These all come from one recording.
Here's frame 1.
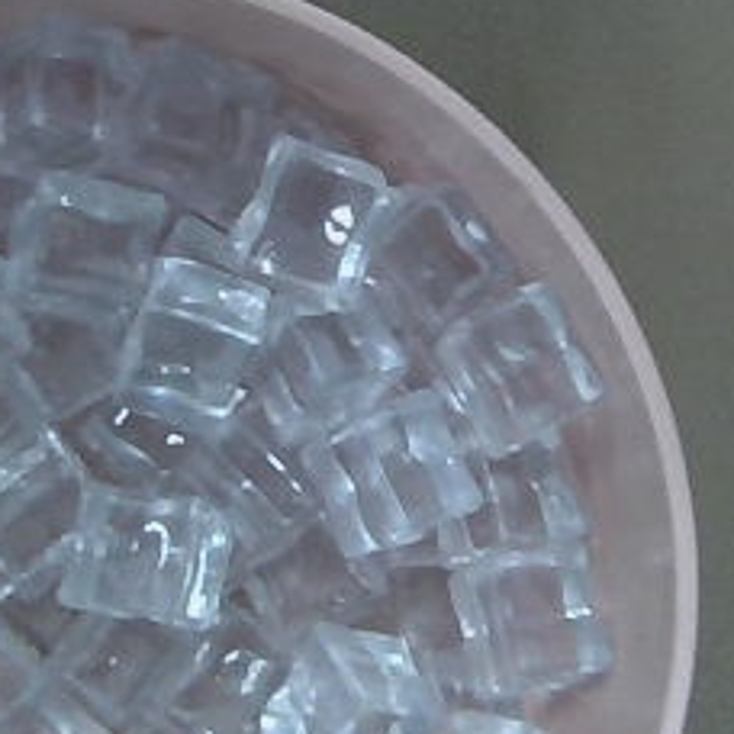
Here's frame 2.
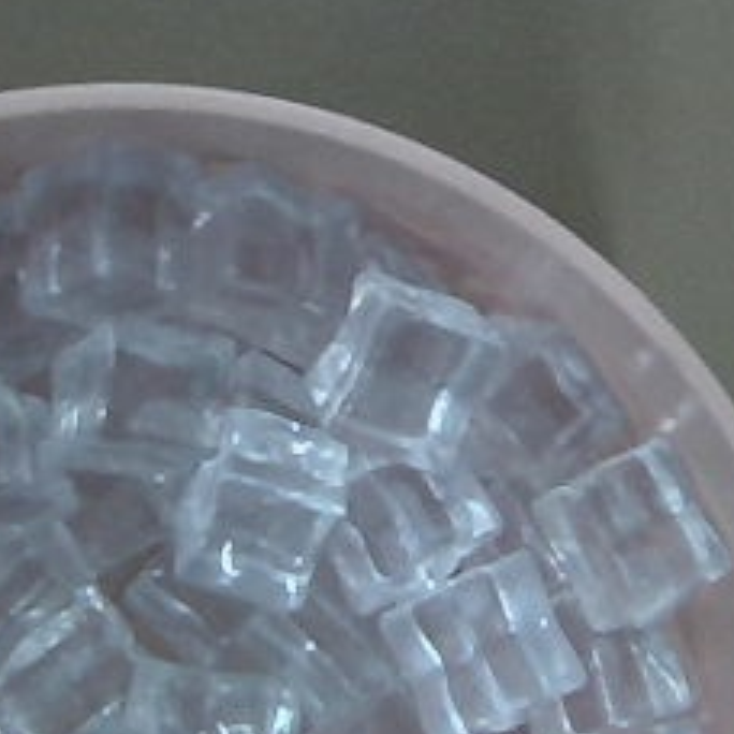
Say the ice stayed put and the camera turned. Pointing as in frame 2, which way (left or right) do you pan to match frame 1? Right
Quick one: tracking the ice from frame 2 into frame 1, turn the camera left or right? Left
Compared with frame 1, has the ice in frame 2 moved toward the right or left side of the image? Right
